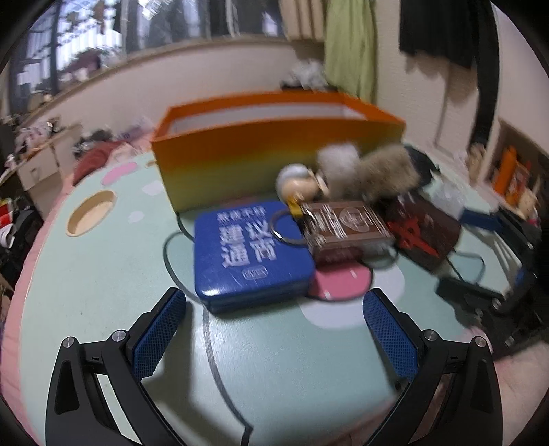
1. Give an estimate of the distance between the surface at (144, 221) and the surface at (206, 151).
9.1 cm.
2. depth of the surface at (432, 209)
12.0 cm.
3. camera to the surface at (330, 255) distance pls
13.3 cm.
